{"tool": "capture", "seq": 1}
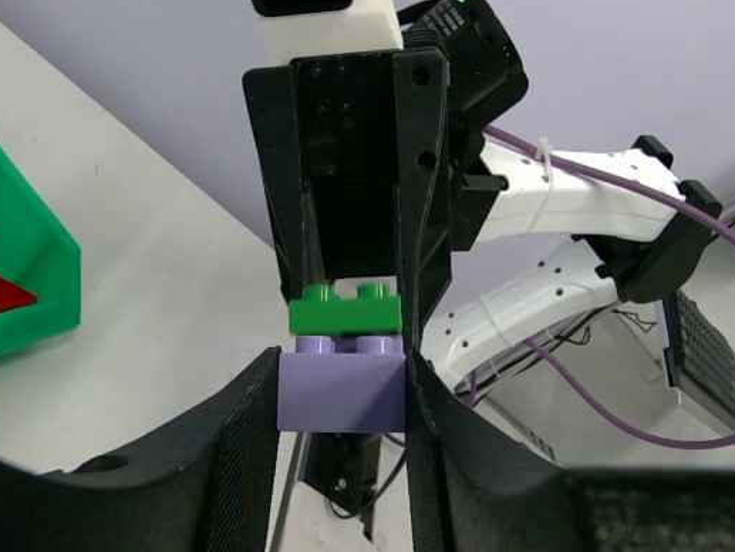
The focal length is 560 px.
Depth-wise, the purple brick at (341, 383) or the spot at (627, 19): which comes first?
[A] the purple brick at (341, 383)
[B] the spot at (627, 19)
[A]
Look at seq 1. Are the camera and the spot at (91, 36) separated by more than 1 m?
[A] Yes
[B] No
[B]
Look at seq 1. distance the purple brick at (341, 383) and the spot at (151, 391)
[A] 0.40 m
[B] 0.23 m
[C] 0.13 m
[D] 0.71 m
[A]
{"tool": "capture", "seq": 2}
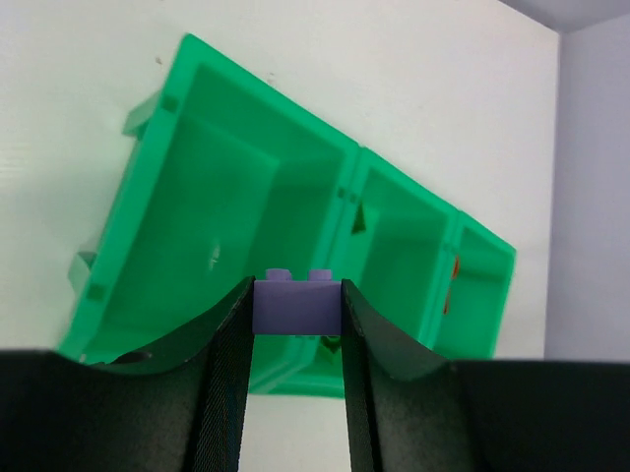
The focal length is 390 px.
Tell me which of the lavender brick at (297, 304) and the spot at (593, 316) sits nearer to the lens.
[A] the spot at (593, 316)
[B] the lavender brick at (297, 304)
[B]
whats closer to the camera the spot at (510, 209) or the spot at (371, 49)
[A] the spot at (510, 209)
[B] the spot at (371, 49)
[B]
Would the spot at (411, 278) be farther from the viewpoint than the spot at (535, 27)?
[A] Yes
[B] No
[B]
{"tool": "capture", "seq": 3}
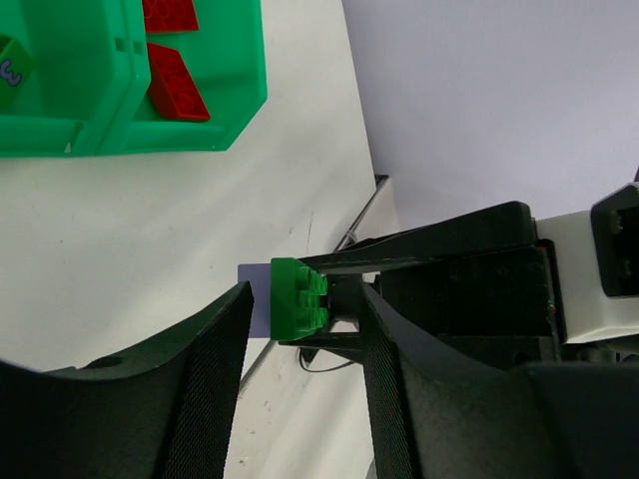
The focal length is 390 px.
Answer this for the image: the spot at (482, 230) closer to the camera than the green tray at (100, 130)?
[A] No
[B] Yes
[B]
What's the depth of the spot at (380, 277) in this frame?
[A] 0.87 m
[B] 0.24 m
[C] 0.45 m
[B]
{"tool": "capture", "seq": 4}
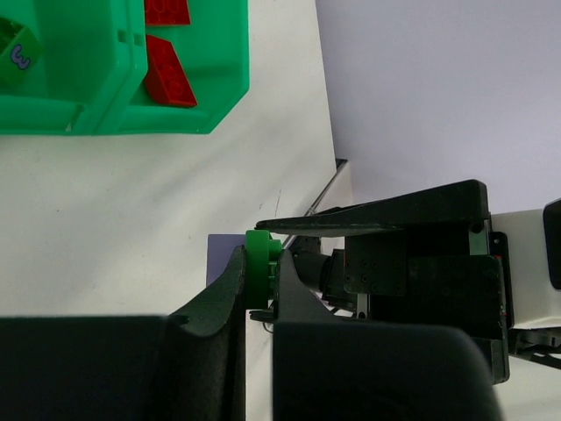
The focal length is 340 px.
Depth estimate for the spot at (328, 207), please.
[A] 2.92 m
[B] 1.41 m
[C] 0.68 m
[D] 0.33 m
[C]
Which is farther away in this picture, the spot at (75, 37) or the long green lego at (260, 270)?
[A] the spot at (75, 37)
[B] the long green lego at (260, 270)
[A]
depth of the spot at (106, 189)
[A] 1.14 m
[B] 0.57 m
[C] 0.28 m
[C]
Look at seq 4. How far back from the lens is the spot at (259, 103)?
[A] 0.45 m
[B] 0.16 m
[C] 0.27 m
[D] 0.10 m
[A]
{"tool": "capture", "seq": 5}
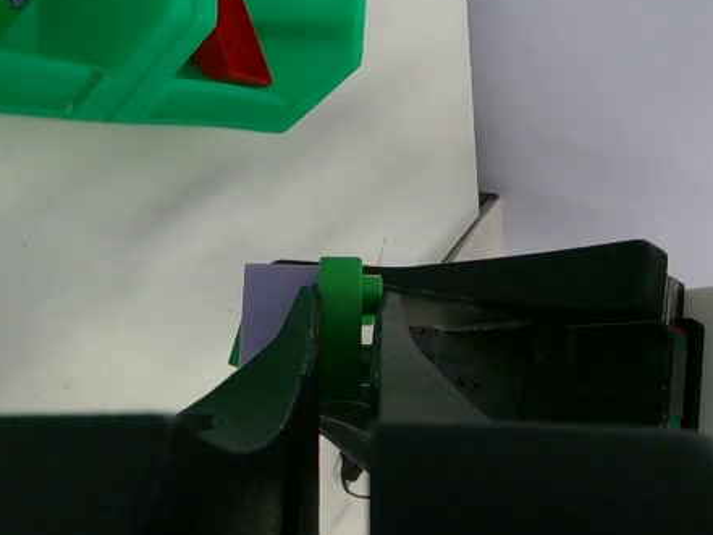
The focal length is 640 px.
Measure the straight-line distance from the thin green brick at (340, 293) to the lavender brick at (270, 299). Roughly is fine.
0.02 m.
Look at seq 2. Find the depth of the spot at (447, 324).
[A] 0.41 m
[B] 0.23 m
[A]
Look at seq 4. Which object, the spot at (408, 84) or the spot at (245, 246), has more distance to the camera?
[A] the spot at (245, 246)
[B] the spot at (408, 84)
[B]
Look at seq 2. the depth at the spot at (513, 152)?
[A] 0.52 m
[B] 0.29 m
[A]
